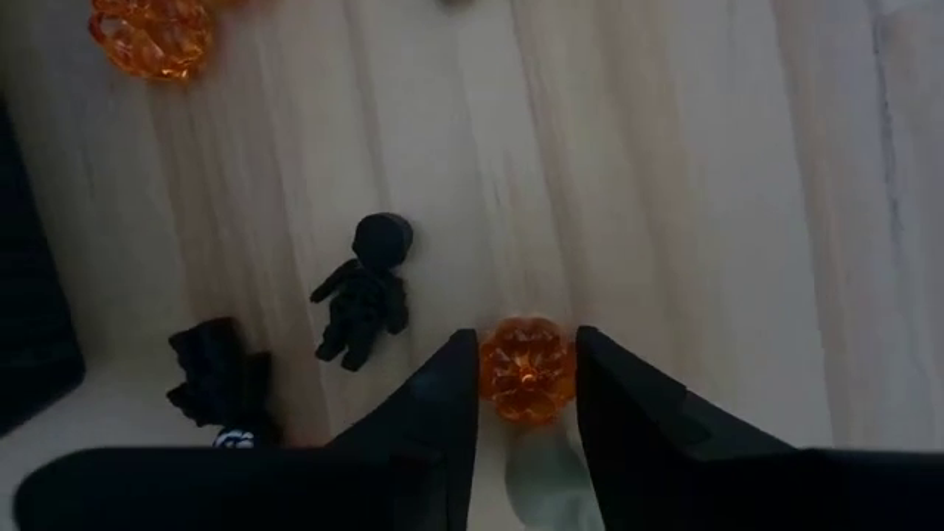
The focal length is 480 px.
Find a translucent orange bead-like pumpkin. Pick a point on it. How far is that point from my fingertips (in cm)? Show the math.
Where the fingertips would meet: at (522, 350), depth ≈ 10.9 cm
Translucent orange bead-like pumpkin: at (525, 351), depth ≈ 10.7 cm
Forward = object depth - fingertip depth = 10.7 - 10.9 = -0.2 cm
Right of the fingertips ≈ 0.1 cm
Down from the fingertips ≈ 0.0 cm
Straight-line distance = √(forward² + right² + down²) = √((-0.2)² + 0.1² + 0.0²) = 0.2 cm
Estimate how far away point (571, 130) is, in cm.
11.1
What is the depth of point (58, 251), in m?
0.116
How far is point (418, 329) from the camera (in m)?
0.115
